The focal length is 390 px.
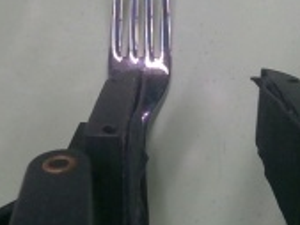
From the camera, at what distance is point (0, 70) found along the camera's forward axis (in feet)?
0.49

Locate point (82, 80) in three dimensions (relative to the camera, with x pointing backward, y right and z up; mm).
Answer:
(-147, -26, 12)

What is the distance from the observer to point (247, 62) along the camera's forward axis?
0.15 metres

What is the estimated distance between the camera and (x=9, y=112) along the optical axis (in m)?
0.14

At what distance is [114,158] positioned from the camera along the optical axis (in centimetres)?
7.6

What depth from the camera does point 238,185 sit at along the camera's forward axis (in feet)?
0.46

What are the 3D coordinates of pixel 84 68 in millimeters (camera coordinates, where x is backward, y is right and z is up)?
(-148, -25, 17)

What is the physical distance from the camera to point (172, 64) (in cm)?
14.8

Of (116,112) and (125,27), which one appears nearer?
(116,112)

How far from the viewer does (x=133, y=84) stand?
97 millimetres

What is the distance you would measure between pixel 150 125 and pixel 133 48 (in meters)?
0.03

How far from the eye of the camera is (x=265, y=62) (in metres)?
0.15

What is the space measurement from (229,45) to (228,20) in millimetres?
11

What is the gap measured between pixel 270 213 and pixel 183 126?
43 mm

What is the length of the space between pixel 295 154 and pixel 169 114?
68mm

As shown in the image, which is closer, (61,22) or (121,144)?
(121,144)

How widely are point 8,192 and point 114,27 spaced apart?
73mm

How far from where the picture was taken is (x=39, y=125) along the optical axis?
14.4 centimetres

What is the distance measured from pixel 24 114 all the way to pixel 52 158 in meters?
0.08

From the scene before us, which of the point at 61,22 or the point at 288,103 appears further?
the point at 61,22

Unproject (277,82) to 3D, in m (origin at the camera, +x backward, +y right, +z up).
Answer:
(-0.094, 0.032, 0.008)
